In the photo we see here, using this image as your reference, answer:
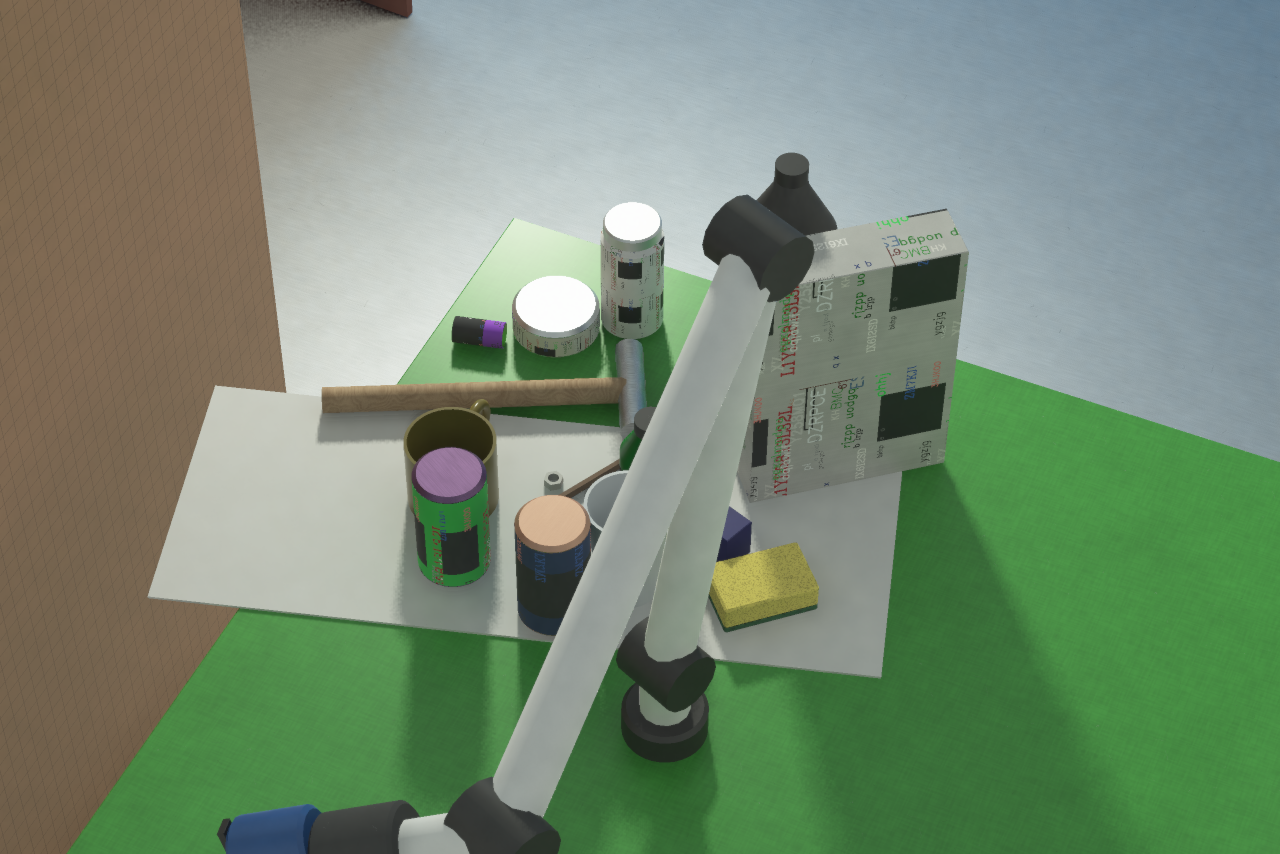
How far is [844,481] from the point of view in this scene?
276.7cm

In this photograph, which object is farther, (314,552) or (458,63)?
(458,63)

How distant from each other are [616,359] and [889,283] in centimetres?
36.3

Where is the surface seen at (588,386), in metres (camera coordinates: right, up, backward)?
(-0.049, 0.038, -2.818)

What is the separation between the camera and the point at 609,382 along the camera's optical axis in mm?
2821

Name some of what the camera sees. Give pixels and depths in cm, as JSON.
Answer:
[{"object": "battery", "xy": [479, 332], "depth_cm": 287.3}, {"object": "nut", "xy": [553, 476], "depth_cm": 276.7}]

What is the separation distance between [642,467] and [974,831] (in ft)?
1.77

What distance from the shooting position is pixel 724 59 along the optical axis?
427.2 centimetres

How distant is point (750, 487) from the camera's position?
2.74m

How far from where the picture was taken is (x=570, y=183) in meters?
4.09

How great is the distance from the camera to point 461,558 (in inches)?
104.33

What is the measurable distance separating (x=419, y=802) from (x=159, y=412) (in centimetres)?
74.3

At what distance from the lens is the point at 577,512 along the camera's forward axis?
2.58 meters

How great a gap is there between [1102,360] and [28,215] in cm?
163.3

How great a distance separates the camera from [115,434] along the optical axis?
3.03 metres

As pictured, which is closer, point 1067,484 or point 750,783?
point 750,783

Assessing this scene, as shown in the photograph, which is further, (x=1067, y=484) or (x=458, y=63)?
(x=458, y=63)

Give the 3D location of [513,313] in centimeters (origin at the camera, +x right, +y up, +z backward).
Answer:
(-12.2, 11.0, -287.8)
